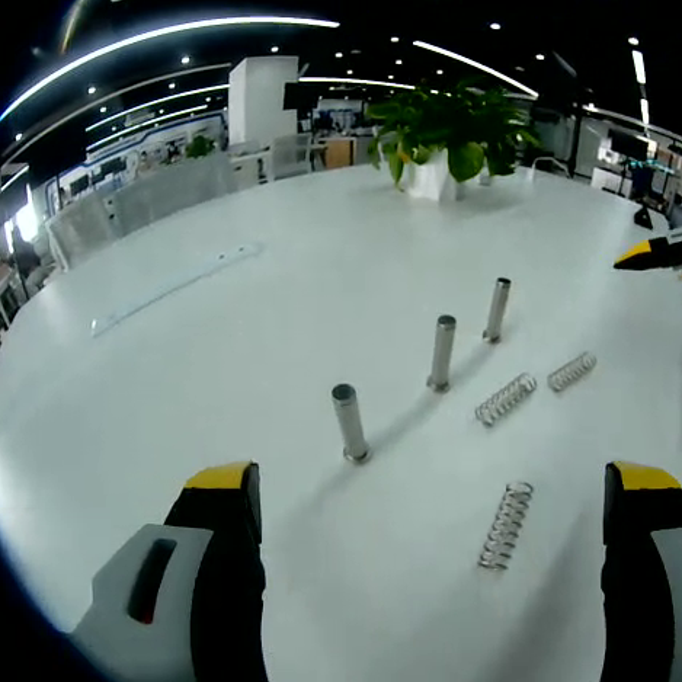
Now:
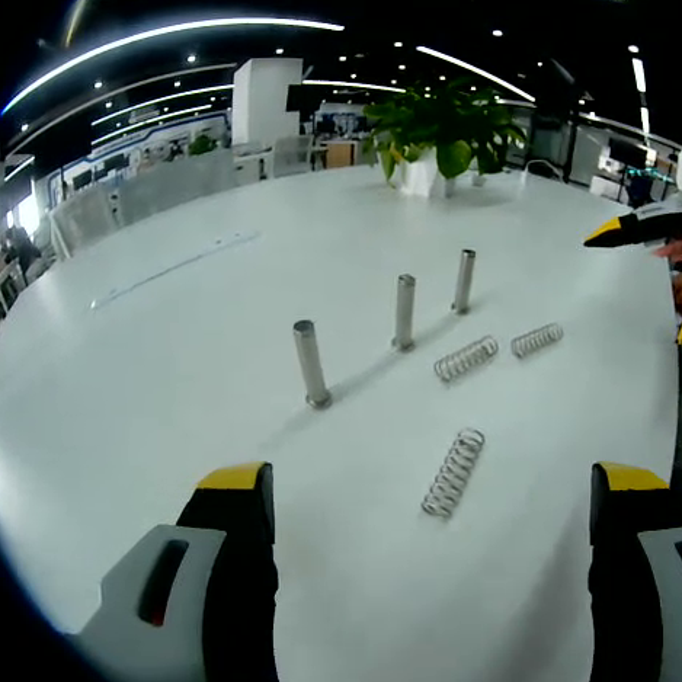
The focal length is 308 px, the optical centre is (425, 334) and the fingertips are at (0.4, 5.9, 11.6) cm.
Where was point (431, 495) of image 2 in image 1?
[487, 553]
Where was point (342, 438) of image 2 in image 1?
[387, 495]
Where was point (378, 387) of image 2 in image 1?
[418, 435]
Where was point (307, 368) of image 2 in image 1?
[347, 431]
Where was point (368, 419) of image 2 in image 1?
[412, 473]
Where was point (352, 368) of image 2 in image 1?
[388, 414]
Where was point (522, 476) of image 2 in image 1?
[568, 521]
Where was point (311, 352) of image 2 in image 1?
[353, 417]
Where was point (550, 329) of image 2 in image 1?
[584, 358]
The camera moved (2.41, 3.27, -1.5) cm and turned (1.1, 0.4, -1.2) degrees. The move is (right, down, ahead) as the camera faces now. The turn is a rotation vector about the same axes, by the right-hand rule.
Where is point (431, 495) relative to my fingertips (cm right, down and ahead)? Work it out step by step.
Match in image 1: (487, 553)
Lens distortion: too large to triangulate
Depth by eye ≈ 14.4 cm
Right of the camera ≈ 0.3 cm
Down from the camera ≈ 8.3 cm
Offset = (right, down, depth) − fingertips = (0.3, 8.3, 14.4) − (0.4, 5.9, 11.6) = (-0.1, 2.4, 2.8) cm
If I closed now, would that point be between the fingertips? no
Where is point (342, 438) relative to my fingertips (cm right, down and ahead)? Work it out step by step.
Match in image 1: (387, 495)
Lens distortion: too large to triangulate
Depth by eye ≈ 16.7 cm
Right of the camera ≈ -4.8 cm
Down from the camera ≈ 6.0 cm
Offset = (right, down, depth) − fingertips = (-4.8, 6.0, 16.7) − (0.4, 5.9, 11.6) = (-5.2, 0.1, 5.1) cm
If I closed now, would that point be between the fingertips? no
